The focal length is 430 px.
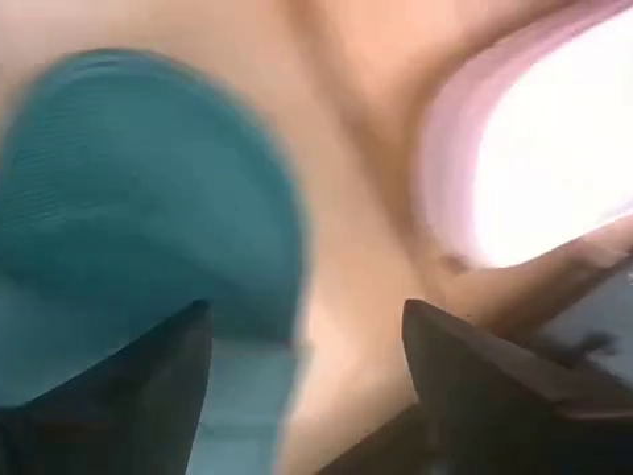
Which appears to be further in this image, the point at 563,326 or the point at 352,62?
the point at 563,326

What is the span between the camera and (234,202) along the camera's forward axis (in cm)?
13.8

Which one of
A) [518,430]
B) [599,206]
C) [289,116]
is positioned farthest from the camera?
[599,206]

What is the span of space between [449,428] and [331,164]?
9.4 centimetres

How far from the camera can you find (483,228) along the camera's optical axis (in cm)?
16.0

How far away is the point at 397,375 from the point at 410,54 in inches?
5.44

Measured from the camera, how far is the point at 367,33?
0.469 feet

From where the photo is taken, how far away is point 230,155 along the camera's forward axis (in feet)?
0.436

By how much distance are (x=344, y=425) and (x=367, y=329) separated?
0.170 ft

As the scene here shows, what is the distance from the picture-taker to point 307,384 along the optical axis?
0.183 meters

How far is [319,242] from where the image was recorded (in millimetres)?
162

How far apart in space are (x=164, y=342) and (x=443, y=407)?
0.188 feet

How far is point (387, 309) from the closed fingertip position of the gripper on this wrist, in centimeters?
8.4

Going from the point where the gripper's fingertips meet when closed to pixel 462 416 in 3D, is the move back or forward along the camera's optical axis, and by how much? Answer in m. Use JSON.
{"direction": "back", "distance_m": 0.026}

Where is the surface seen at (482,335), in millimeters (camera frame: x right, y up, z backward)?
(32, -19, -88)

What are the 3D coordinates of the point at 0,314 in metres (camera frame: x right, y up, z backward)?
(-0.093, -0.023, -0.116)

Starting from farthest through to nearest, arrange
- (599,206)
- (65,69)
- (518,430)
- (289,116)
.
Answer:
(599,206), (289,116), (65,69), (518,430)

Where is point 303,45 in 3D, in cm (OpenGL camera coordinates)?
(-0.4, 6.1, -13.6)

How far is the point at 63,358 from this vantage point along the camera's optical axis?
0.126 m

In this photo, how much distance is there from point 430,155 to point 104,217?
0.114 meters

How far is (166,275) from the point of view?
0.445 feet

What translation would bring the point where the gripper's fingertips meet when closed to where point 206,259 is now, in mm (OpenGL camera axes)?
(-37, 12, -31)

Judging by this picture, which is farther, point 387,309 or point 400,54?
point 387,309

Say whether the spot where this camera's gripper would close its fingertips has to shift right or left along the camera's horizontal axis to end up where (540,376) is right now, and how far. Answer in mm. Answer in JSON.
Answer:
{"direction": "right", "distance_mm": 35}

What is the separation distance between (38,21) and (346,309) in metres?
0.140

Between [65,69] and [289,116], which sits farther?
[289,116]

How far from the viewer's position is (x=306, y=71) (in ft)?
0.456
